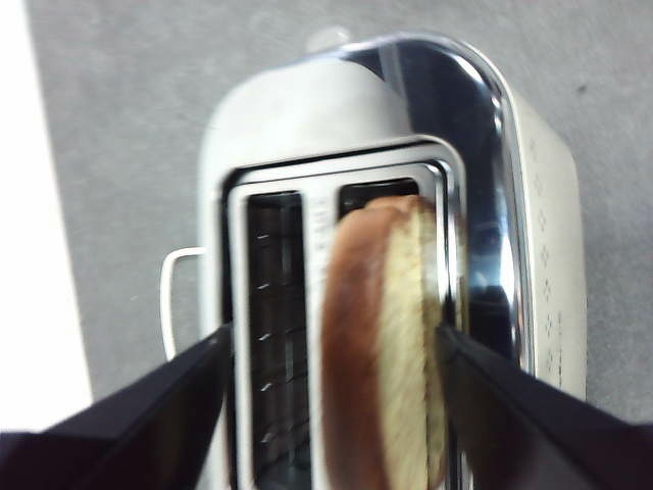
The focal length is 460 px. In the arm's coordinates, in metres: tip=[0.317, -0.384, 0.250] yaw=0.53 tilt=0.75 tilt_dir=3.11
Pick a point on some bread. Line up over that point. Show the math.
Bread: pixel (383, 346)
Where the gripper would land: (377, 328)
Gap right in the image ≈ 0.001 m
Gap up in the image ≈ -0.005 m
Image right, in the arm's axes = (cos(yaw), sin(yaw)) = (cos(0.53), sin(0.53)) = (0.863, 0.506)
Image up, in the arm's axes = (-sin(yaw), cos(yaw)) = (-0.506, 0.863)
Move = gap right × image right + gap up × image up = 0.001 × (0.863, 0.506) + (-0.005) × (-0.506, 0.863) = (0.003, -0.004) m
Goal = tip + move = (0.317, -0.384) + (0.003, -0.004) = (0.320, -0.388) m
Length of the move = √(0.003² + (-0.004)²) = 0.005 m
Lined up before the move (within 0.02 m)? 0.005 < 0.02, so yes
